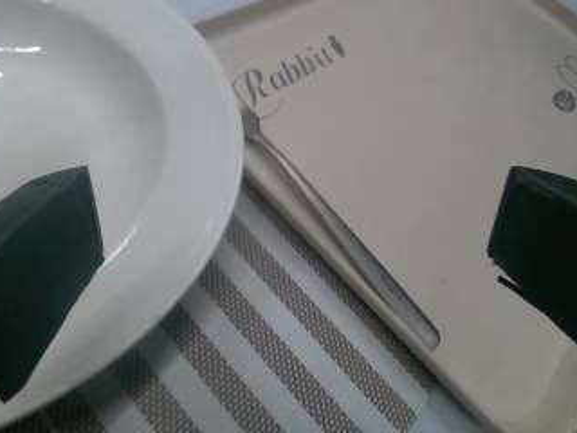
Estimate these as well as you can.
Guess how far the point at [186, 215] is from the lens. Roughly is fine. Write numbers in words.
fourteen centimetres
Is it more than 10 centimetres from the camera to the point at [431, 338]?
yes
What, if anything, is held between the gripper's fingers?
The gripper is not holding anything; its dark fingers are open.
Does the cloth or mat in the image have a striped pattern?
Yes, the mat has a striped pattern.
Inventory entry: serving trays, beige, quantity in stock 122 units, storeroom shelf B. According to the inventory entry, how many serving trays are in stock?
There are 122 units in stock.
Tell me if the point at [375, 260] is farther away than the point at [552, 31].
no
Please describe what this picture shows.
The picture shows a white plate, a beige tray with printed lettering, and a metal utensil resting on the tray's edge, above a striped mat, with two dark gripper fingers at the sides.
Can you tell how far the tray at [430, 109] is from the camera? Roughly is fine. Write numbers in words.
twenty-five centimetres
